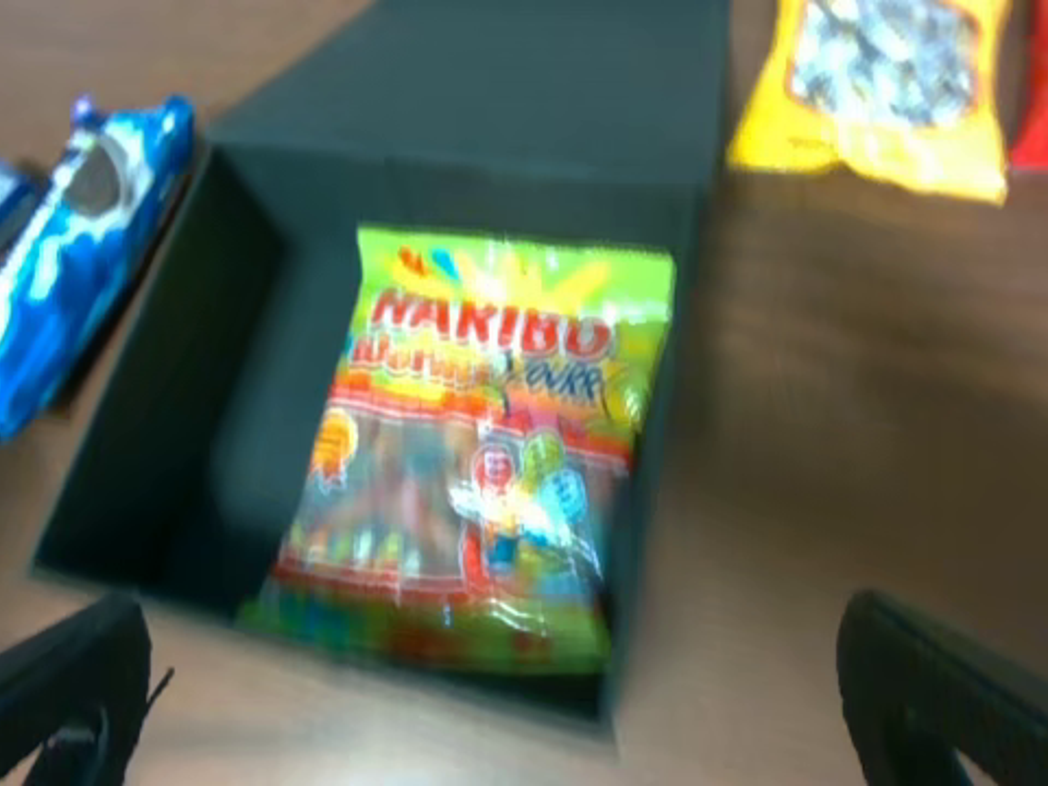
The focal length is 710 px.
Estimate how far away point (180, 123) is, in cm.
36.0
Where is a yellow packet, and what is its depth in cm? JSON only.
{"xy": [874, 88], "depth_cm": 31.3}
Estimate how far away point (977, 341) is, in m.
0.289
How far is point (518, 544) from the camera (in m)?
0.269
